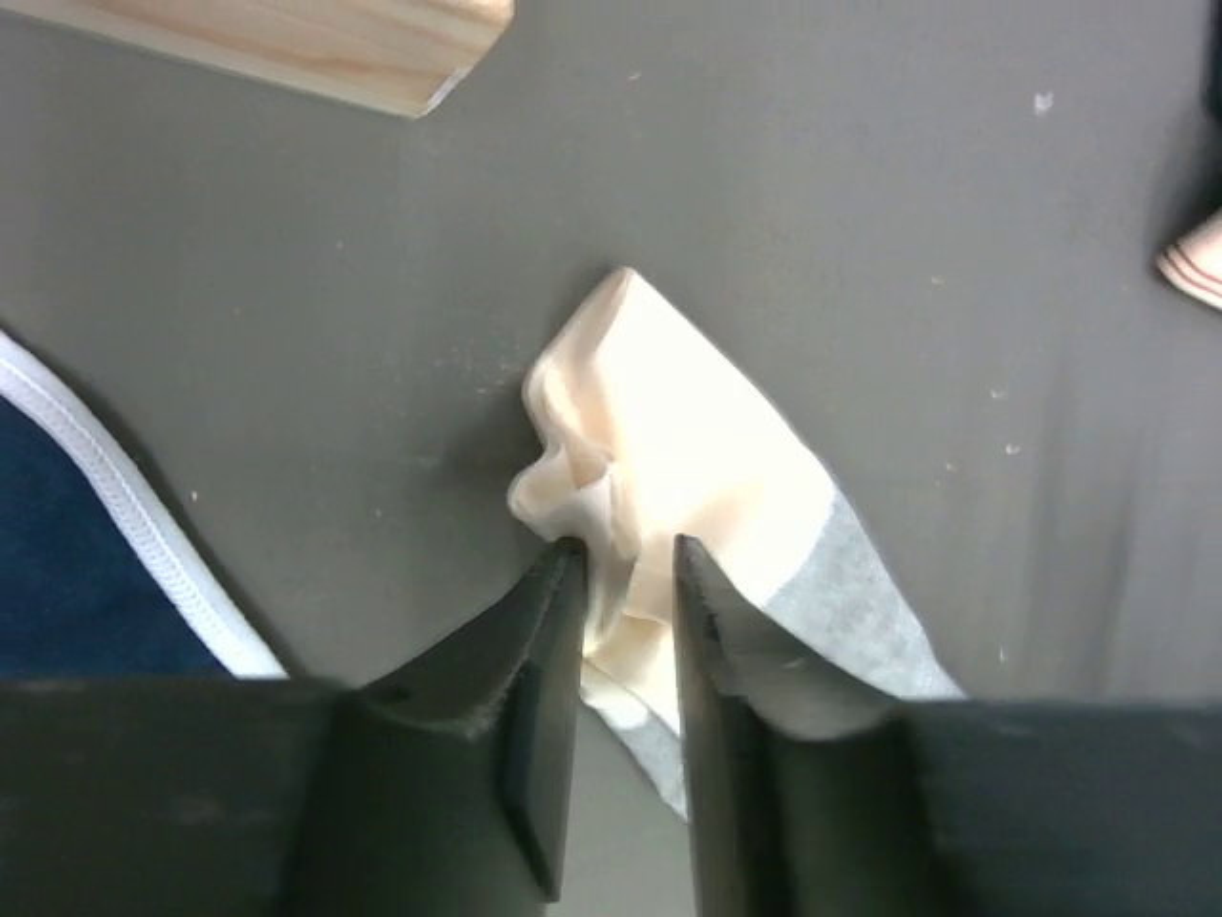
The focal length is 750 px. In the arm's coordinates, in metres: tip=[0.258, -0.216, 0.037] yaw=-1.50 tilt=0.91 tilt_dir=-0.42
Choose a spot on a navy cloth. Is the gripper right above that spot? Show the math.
Navy cloth: pixel (83, 606)
Spot straight below the gripper: (617, 552)
Error right in the image: about -0.091 m
Error up in the image: about -0.001 m
Image right, in the arm's axes = (cos(yaw), sin(yaw)) = (cos(-1.50), sin(-1.50)) = (0.071, -0.997)
Image up, in the arm's axes = (-sin(yaw), cos(yaw)) = (0.997, 0.071)
Move = error right * image right + error up * image up = -0.091 * (0.071, -0.997) + (-0.001) * (0.997, 0.071) = (-0.007, 0.091) m
Goal = tip + move = (0.258, -0.216) + (-0.007, 0.091) = (0.251, -0.125) m
Distance to move = sqrt((-0.007)^2 + 0.091^2) = 0.091 m
Lined up (within 0.02 m)? 0.091 >= 0.02, so no
